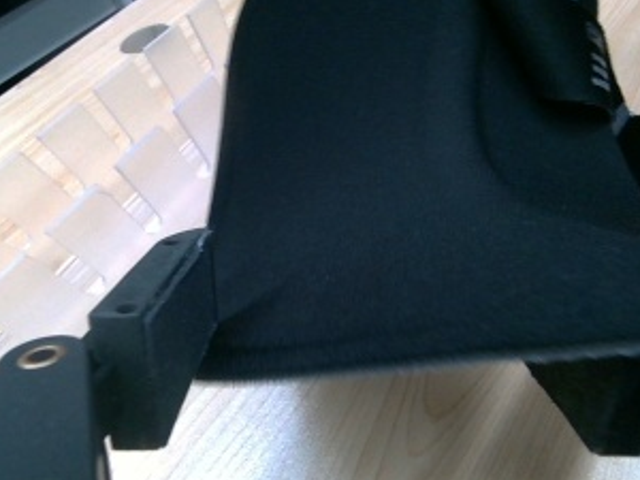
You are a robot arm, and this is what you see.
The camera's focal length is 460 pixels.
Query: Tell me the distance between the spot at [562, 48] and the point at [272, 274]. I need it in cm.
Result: It's about 13.5 cm.
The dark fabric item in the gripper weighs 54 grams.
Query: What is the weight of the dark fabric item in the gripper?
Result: The dark fabric item weighs 54 grams.
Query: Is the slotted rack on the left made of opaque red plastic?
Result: No, the slotted rack is clear rather than opaque red.
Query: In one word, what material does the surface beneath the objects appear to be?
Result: Wood
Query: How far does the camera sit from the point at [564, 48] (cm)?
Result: About 17.1 cm from the camera.
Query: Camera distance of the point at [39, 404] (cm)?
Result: Approximately 6.1 cm.
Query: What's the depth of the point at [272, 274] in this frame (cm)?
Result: About 14.6 cm.
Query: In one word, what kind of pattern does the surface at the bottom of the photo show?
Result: Woodgrain
